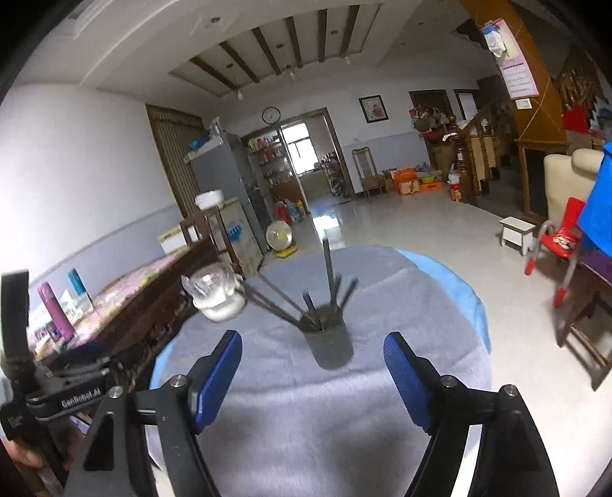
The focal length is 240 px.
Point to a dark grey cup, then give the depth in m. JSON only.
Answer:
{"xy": [329, 344], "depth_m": 0.373}

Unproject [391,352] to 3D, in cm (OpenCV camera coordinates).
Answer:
(3.9, 4.0, 10.3)

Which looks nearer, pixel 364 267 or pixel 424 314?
pixel 424 314

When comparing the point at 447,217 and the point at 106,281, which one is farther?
the point at 447,217

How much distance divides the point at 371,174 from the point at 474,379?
14.692ft

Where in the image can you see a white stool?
[517,228]

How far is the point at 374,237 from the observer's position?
2501mm

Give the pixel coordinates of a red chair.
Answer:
[558,244]

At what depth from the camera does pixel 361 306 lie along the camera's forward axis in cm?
54.3

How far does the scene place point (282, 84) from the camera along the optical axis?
3.333m

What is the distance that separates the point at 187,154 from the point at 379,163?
3.353 m

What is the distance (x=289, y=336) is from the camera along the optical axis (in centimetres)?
53.1

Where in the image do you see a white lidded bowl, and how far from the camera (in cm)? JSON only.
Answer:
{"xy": [215, 295], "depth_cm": 64.1}

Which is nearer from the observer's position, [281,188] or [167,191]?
[167,191]

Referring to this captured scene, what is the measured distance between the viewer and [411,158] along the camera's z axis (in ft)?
12.957

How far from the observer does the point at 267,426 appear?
1.060ft

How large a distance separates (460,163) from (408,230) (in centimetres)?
129.2

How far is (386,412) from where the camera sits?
0.287 m

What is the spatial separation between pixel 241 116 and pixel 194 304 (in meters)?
4.446

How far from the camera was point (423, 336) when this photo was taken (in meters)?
0.389

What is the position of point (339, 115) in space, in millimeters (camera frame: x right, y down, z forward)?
(573, -2902, 3728)
